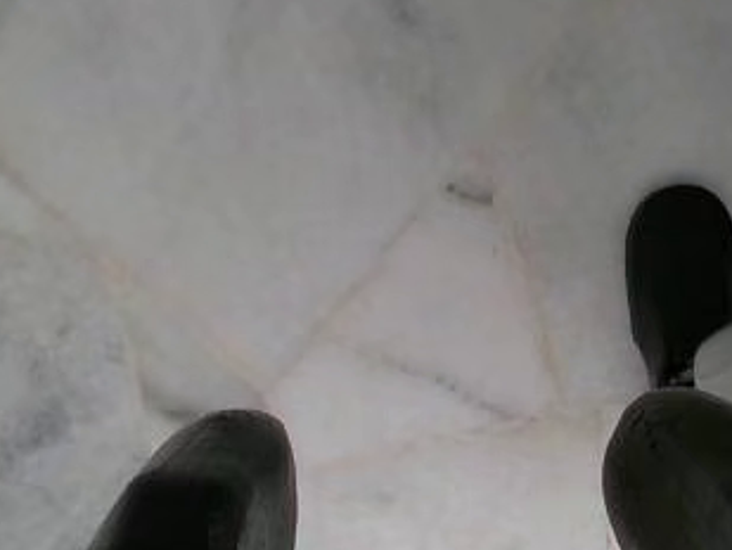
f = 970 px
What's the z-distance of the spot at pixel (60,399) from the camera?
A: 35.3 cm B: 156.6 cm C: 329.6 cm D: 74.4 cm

D

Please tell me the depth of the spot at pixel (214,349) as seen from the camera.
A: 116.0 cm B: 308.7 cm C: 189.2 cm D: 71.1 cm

D

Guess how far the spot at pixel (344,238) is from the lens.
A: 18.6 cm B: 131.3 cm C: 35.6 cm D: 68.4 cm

D

